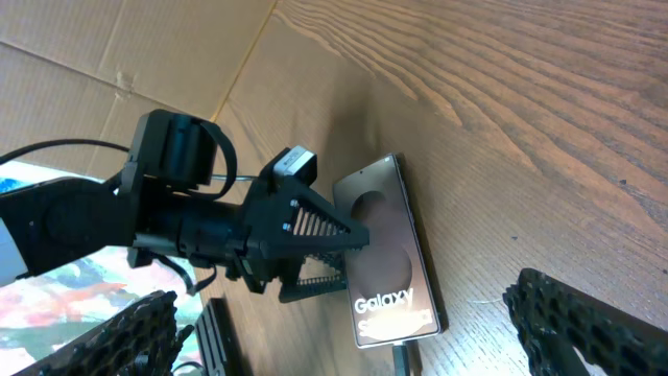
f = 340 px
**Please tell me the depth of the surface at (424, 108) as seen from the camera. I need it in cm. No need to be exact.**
32 cm

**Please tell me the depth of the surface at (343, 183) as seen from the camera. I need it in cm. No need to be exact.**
36 cm

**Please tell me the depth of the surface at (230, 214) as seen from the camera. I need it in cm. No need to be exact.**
28 cm

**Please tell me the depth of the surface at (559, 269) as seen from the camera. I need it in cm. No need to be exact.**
21 cm

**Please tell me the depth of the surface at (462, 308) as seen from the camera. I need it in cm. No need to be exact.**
25 cm

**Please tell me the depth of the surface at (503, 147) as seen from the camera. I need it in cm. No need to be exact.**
26 cm

